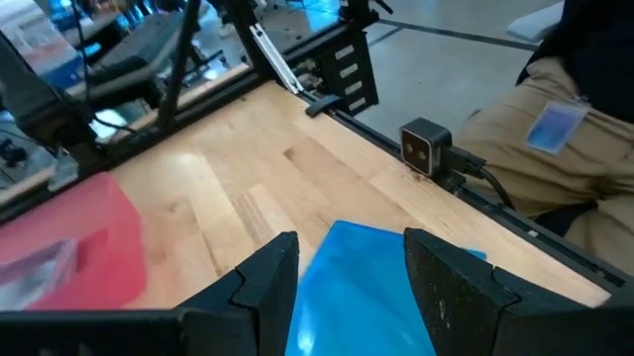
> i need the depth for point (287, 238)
9.6 cm.
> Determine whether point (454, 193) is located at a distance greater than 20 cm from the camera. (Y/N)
Y.
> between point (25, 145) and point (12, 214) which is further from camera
Point (25, 145).
